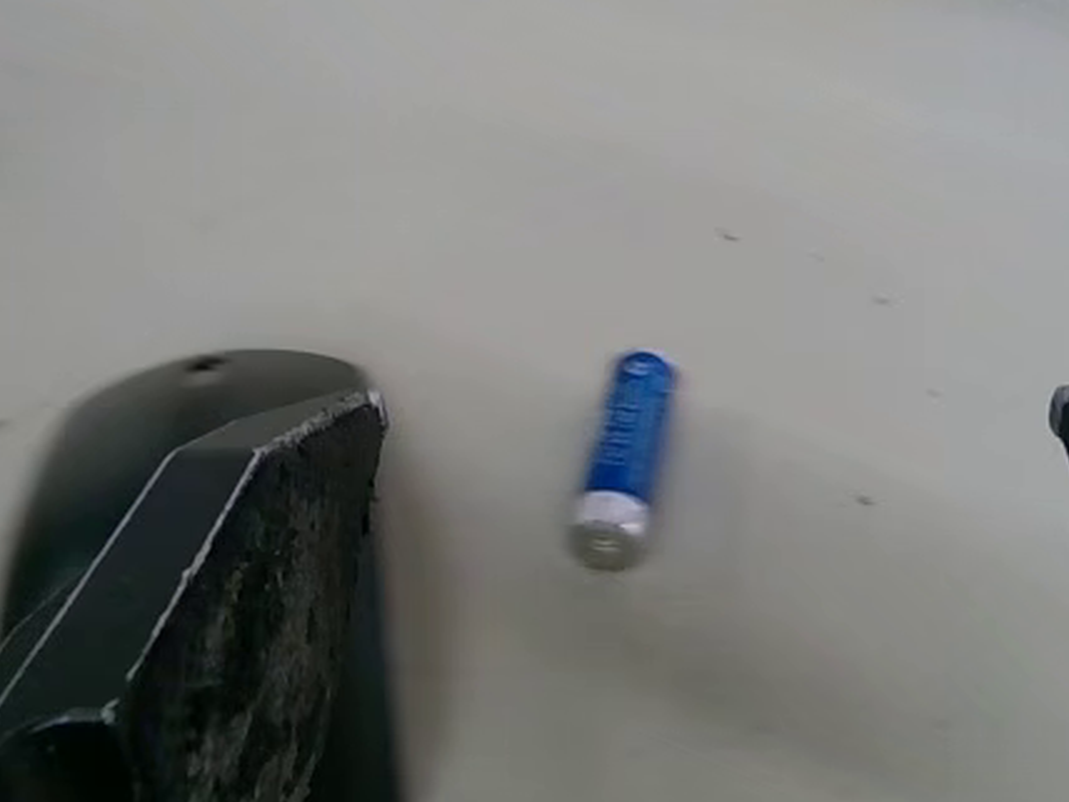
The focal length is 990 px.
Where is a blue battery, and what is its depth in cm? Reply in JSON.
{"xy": [610, 523], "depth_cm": 17.6}
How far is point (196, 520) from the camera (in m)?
0.07
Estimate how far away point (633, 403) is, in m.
0.20
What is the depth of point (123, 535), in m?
0.07
